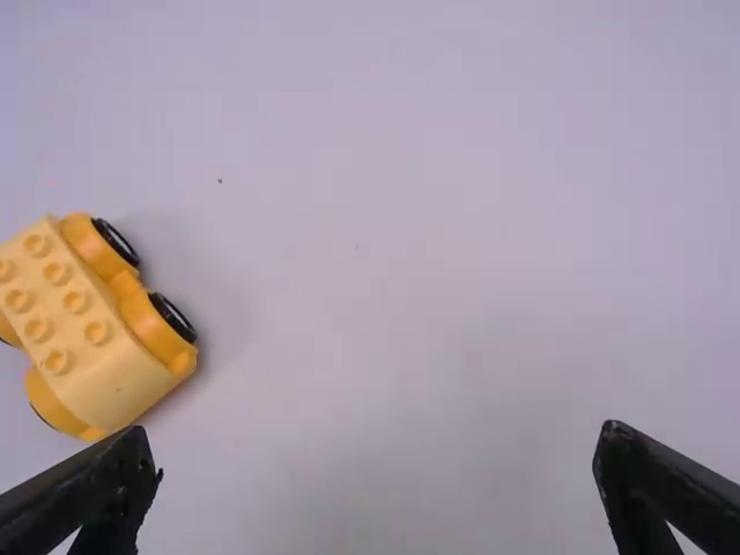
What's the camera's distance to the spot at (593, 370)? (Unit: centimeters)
Approximately 19.7 cm.
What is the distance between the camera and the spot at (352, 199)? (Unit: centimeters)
Somewhere near 22.8 cm.
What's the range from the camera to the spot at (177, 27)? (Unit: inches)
It's 10.6 in away.
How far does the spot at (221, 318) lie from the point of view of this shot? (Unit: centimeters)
Roughly 20.8 cm from the viewpoint.
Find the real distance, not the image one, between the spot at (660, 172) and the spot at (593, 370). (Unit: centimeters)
Close to 11.2 cm.
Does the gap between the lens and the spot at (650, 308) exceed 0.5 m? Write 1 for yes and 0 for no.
0
